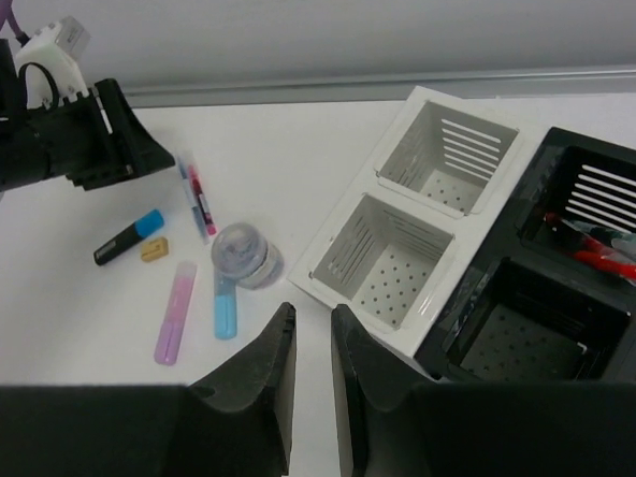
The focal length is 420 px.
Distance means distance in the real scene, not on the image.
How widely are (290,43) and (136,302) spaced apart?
0.386 m

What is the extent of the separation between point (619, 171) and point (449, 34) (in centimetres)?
28.7

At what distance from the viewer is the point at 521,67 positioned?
1.627 feet

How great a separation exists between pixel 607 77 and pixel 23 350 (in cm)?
76.5

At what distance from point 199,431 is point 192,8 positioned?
61.9 cm

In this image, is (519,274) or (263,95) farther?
(263,95)

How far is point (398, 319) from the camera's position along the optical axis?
1.246ft

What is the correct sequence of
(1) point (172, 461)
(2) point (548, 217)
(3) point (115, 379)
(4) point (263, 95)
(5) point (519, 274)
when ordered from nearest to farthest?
(1) point (172, 461) → (5) point (519, 274) → (2) point (548, 217) → (3) point (115, 379) → (4) point (263, 95)

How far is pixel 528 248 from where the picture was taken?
0.869 feet

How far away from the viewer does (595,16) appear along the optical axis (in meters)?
0.423

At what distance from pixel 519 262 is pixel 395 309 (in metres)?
0.142

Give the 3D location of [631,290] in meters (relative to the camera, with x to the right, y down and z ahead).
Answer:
(0.178, 0.030, 0.236)

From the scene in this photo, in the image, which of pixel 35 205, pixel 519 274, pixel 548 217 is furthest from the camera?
pixel 35 205

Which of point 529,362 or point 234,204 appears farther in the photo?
point 234,204

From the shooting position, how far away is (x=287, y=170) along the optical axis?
51.4cm

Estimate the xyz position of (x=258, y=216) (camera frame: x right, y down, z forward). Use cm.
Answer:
(-7.1, -2.6, 50.2)

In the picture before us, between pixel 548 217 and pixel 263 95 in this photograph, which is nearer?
pixel 548 217

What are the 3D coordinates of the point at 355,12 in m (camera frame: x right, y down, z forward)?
(0.043, -0.263, 0.494)

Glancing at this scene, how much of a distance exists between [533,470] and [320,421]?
1.280ft

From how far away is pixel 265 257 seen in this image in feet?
1.414

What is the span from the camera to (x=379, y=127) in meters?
0.496

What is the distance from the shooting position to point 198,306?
48.0 centimetres

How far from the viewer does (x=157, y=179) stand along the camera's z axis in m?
0.580
